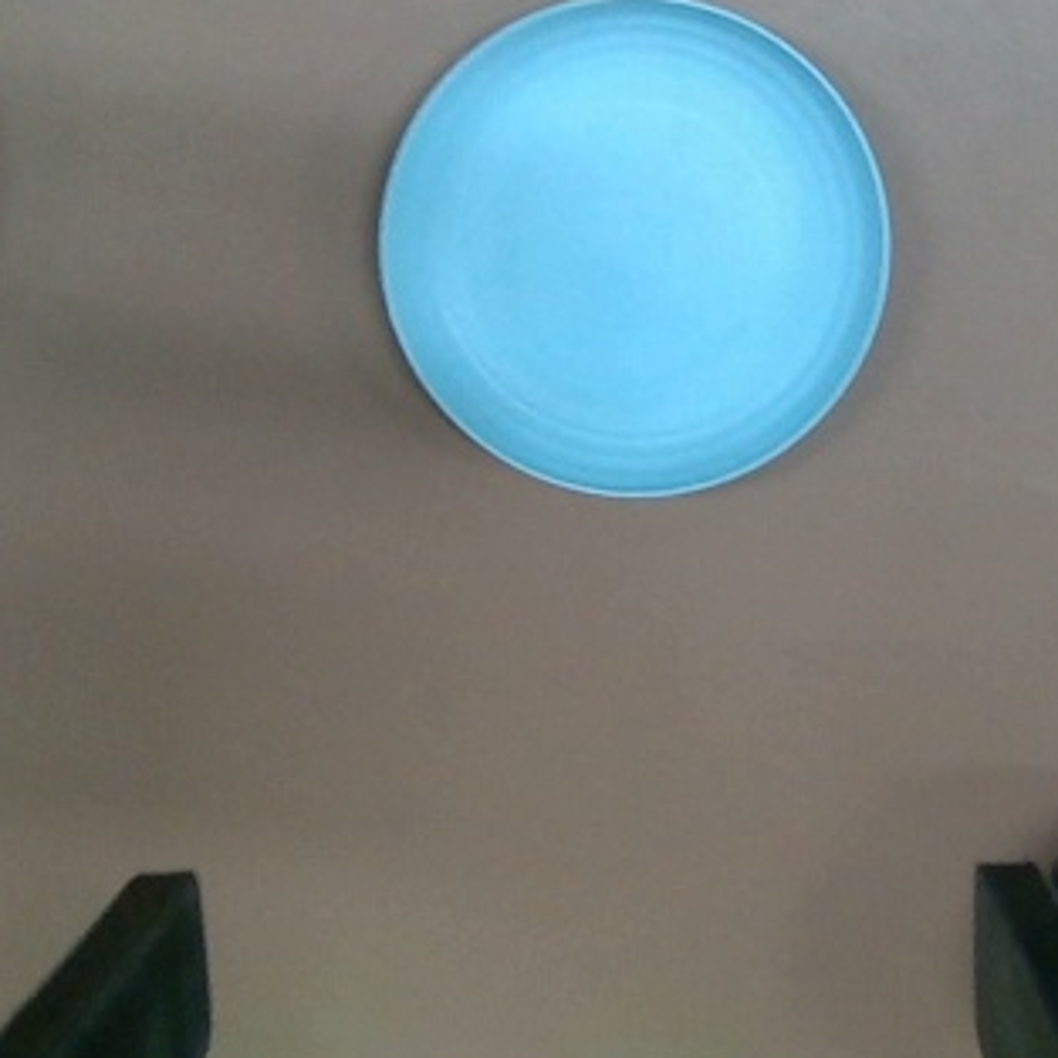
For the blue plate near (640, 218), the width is 203 mm.
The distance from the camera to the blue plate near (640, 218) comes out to 532 mm.
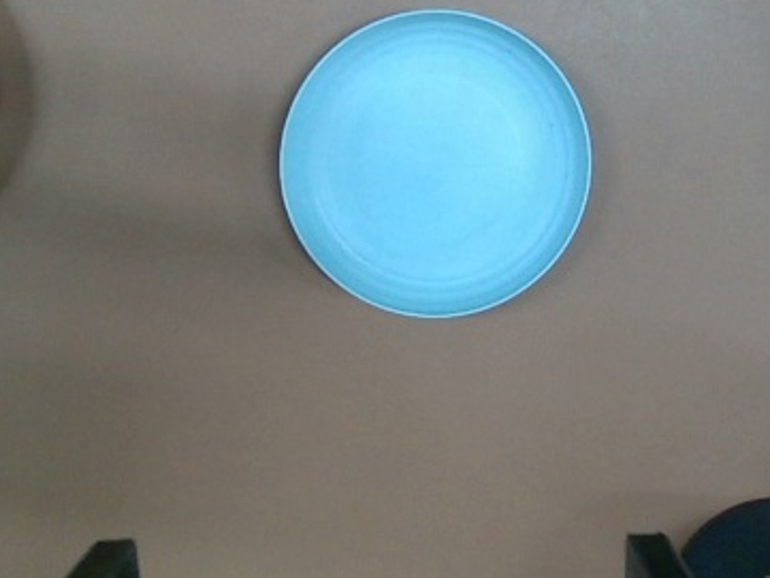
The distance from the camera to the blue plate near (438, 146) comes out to 547 mm.
